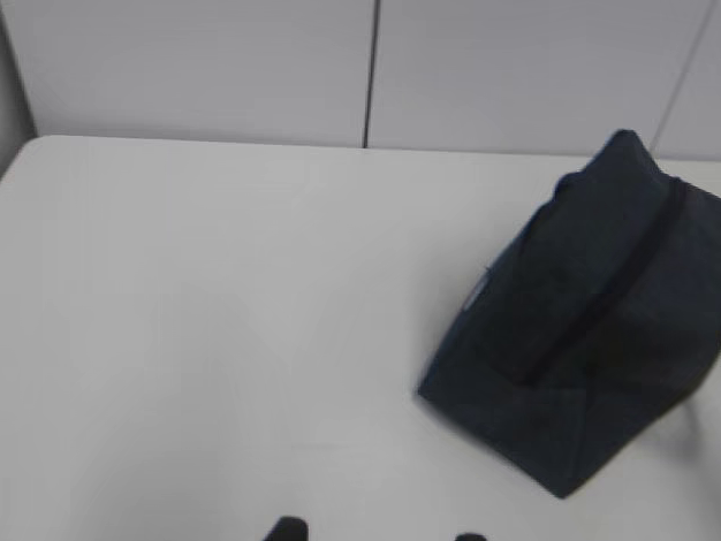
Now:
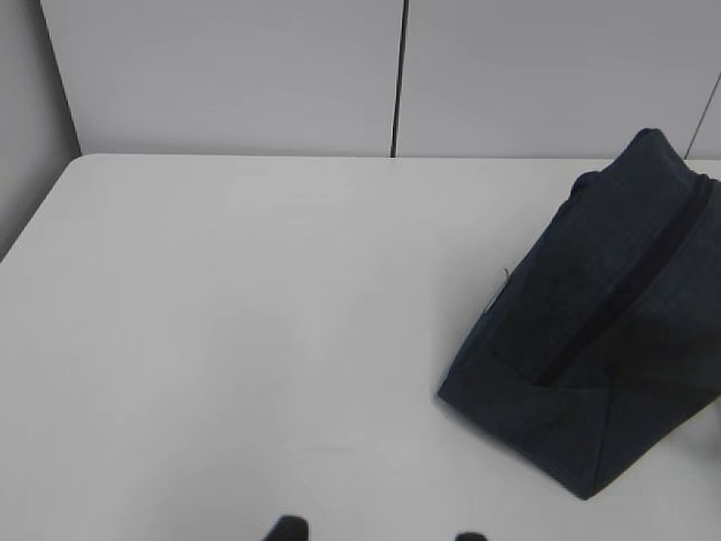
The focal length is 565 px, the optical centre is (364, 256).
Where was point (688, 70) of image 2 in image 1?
[658, 71]
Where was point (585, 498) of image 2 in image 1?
[562, 498]
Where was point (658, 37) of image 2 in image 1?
[631, 37]
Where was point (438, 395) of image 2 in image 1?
[418, 393]
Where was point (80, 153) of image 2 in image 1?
[35, 135]
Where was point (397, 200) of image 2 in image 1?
[372, 193]
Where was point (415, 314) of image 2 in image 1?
[392, 311]
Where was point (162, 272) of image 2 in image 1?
[128, 264]
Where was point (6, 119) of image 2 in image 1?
out of view
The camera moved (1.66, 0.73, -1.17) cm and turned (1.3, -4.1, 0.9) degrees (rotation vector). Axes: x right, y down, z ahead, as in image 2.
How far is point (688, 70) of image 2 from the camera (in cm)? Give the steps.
In image 1: (658, 71)
Lens distortion: small
Without the rotation = (658, 71) rotated by (-1.3, 4.1, -0.9) degrees = (706, 73)
Parallax in x = 706 - 688 = 18 px
Pixels from centre = 706 - 364 = 342 px
Depth = (focal length * move right - pixels from centre * move ahead) / parallax = (565 * 1.66 - 342 * (-1.17)) / 18 = (937.9 - (-400.14)) / 18 = 1338.04 / 18 = 74.3 cm
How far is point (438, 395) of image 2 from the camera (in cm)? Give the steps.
In image 1: (418, 393)
Lens distortion: small
Without the rotation = (418, 393) rotated by (-1.3, 4.1, -0.9) degrees = (462, 407)
Parallax in x = 462 - 438 = 24 px
Pixels from centre = 462 - 364 = 98 px
Depth = (focal length * move right - pixels from centre * move ahead) / parallax = (565 * 1.66 - 98 * (-1.17)) / 24 = (937.9 - (-114.66)) / 24 = 1052.56 / 24 = 43.9 cm
